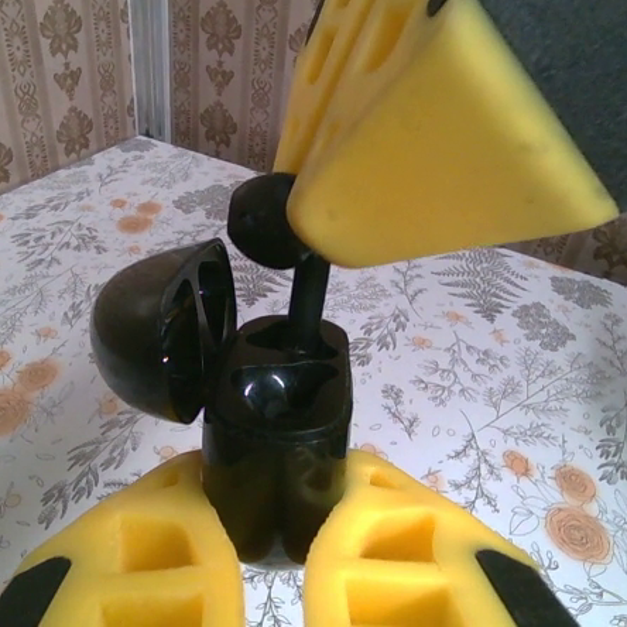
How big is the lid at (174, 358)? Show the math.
Physical span ~ 2.6 cm
Edge pixels: (149, 258), (190, 422)
Apparent span = sqrt((190 - 149)**2 + (422 - 258)**2) = 169 px
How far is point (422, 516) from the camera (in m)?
0.07
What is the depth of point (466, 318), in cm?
52.5
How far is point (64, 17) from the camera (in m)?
0.69
